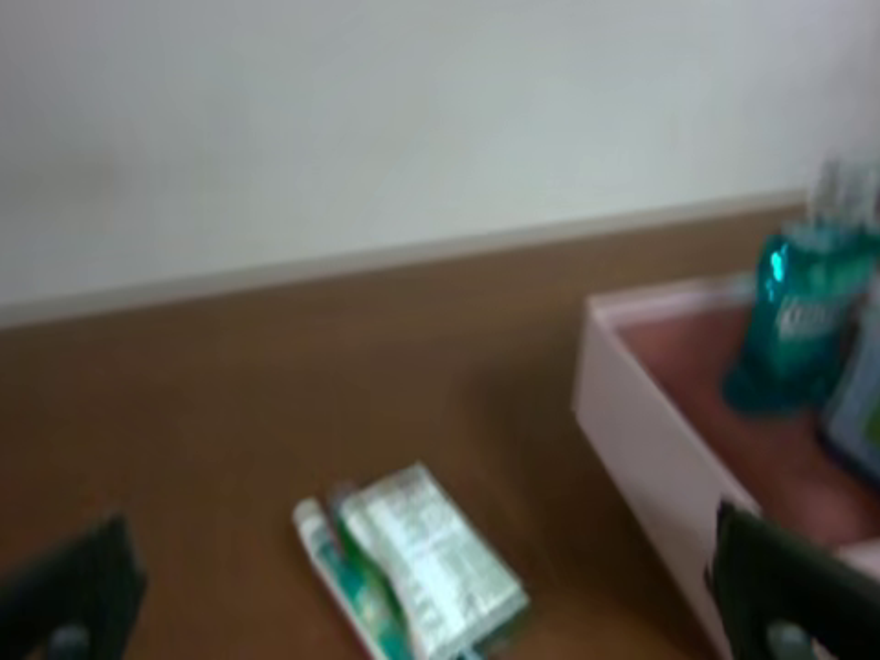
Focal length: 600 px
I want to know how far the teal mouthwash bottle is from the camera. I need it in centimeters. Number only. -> 33.6
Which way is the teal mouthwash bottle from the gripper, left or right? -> right
